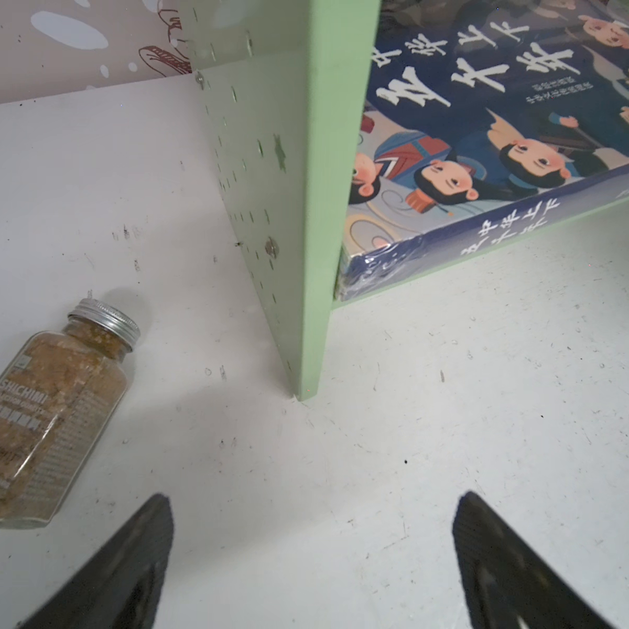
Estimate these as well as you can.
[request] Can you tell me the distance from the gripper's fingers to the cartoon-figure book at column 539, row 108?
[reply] 0.182 meters
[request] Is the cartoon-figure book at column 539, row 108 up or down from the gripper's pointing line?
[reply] Up
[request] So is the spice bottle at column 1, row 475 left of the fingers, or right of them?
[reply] Left
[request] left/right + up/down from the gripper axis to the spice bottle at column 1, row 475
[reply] Left 0.149 meters, down 0.057 meters
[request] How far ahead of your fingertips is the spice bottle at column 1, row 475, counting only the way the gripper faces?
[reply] 0.059 meters
